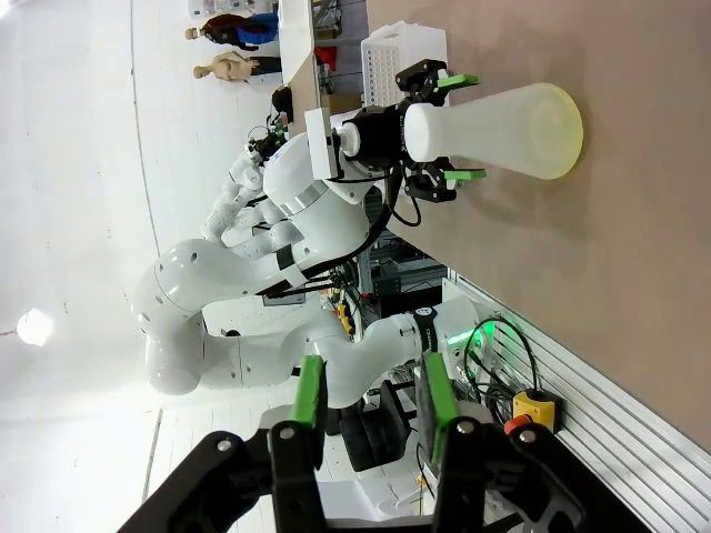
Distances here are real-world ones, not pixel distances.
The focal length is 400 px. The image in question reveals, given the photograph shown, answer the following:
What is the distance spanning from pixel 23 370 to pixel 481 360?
5230 millimetres

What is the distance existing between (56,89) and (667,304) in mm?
4685

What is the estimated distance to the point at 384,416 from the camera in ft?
9.768

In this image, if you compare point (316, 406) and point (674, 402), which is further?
point (674, 402)

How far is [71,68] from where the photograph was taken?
116.12 inches

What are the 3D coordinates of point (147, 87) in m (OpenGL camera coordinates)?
(-2.085, 1.847, -3.313)

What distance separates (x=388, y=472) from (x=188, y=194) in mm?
3179

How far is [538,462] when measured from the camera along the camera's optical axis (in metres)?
0.087

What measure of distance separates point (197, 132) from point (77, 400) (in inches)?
124.27

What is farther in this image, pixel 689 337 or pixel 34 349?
pixel 34 349

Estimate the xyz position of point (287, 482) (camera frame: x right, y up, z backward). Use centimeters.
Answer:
(-1.6, -4.8, -8.3)

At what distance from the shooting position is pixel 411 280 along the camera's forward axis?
2.261m

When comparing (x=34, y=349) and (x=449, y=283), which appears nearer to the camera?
(x=449, y=283)

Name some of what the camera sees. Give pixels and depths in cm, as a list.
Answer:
- solution (564, 133): 33.9 cm
- flask (500, 131): 33.0 cm

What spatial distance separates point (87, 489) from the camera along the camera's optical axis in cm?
247.7

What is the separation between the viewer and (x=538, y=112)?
1.082ft

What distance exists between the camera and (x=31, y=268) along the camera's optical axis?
3.393 metres

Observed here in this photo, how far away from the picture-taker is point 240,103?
369.7 cm
